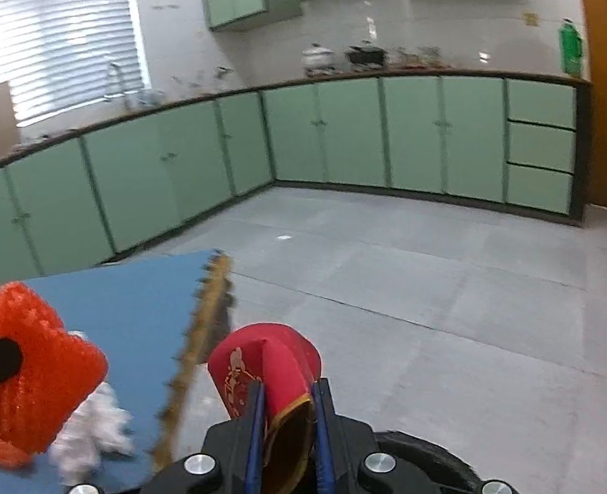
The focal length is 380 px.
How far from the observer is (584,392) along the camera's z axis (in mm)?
771

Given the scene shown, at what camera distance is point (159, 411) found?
278 millimetres

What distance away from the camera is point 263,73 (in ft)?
10.41

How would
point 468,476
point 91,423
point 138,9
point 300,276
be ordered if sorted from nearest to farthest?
point 91,423
point 468,476
point 300,276
point 138,9

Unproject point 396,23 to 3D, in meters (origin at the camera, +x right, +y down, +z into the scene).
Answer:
(0.657, -1.599, 2.331)

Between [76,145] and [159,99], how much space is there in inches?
40.82

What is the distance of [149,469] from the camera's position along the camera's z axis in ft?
0.74

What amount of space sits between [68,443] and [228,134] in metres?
2.45

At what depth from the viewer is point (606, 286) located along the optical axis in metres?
1.18

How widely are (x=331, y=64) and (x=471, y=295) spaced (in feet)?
6.52

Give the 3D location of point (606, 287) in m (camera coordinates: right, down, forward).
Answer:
(1.220, 0.116, 1.177)

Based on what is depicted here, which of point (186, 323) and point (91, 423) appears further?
point (186, 323)

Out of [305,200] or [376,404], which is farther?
[305,200]

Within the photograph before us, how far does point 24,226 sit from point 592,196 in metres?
3.27

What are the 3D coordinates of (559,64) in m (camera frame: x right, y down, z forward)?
(1.589, -1.192, 1.802)

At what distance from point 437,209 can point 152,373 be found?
1.99 metres

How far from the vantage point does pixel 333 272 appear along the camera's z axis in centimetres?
154.5

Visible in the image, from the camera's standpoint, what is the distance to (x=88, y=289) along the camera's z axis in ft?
1.74

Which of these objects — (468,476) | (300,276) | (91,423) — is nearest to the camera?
(91,423)

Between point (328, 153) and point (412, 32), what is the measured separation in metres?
1.09

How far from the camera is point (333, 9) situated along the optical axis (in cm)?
254.8

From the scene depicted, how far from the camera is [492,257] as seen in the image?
4.889 feet

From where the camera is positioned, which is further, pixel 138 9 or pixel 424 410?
pixel 138 9
